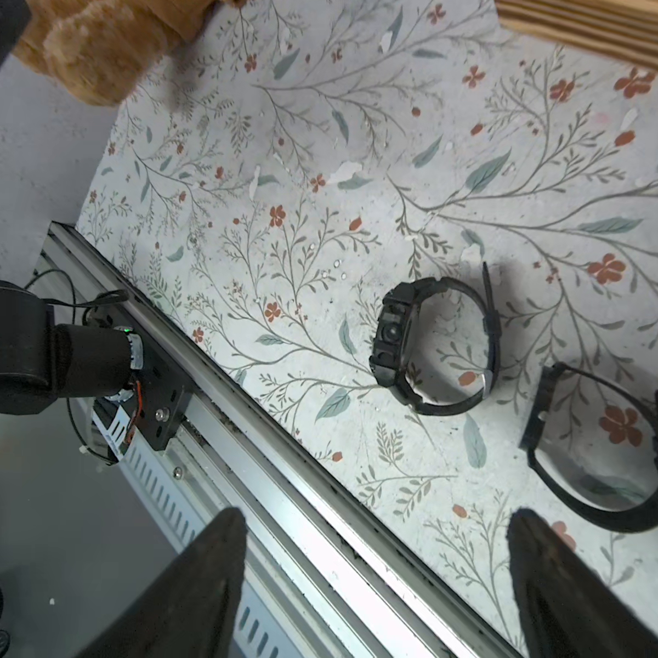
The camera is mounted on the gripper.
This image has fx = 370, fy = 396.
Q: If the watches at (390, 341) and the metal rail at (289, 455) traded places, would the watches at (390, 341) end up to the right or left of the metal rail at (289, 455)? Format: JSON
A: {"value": "left"}
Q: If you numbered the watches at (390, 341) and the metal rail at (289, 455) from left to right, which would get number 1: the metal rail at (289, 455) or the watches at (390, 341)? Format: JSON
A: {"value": "the metal rail"}
